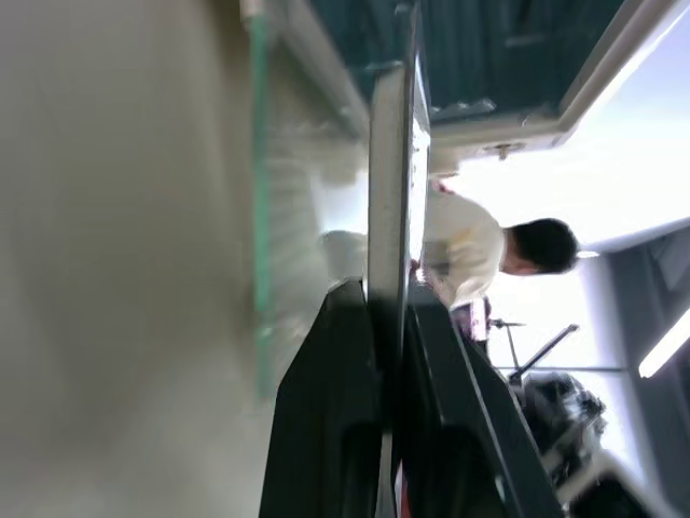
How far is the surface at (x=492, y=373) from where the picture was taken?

66 mm

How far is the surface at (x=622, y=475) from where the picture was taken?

221 mm

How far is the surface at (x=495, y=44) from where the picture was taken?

346 mm

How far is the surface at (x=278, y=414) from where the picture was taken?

62 mm

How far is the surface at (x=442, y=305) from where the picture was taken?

74 mm

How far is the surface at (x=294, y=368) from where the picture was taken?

68 mm

